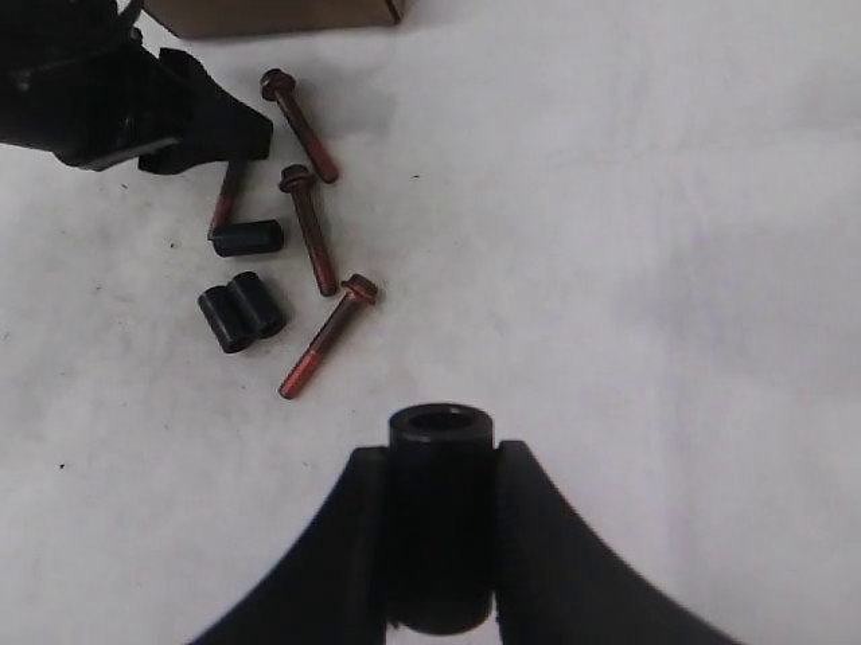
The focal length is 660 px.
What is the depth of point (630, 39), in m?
0.338
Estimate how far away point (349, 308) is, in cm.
33.8
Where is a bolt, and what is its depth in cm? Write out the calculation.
Pixel: (363, 292)
Opposite edges: (297, 396), (367, 279)
Apparent size = √((367 − 297)² + (396 − 279)²) = 136 px
Physical size ≈ 7.2 cm
Distance = focal length × physical size / apparent size = 660 × 7.2 / 136 = 34.9 cm
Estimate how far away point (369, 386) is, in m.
0.336
